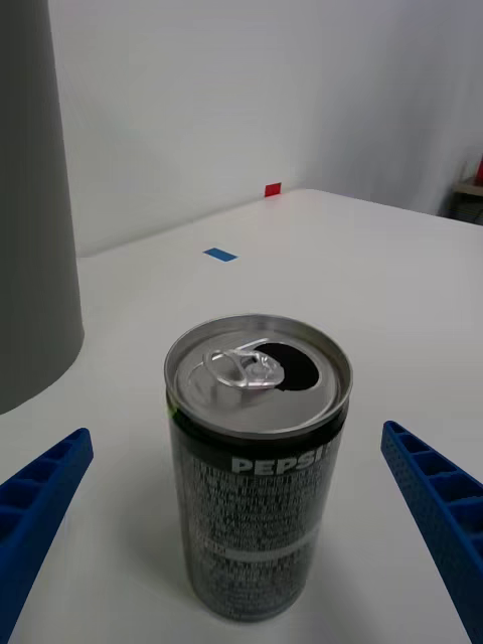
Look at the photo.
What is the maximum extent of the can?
10.8 cm
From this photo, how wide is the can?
4.8 cm
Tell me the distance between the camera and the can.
9.3 cm
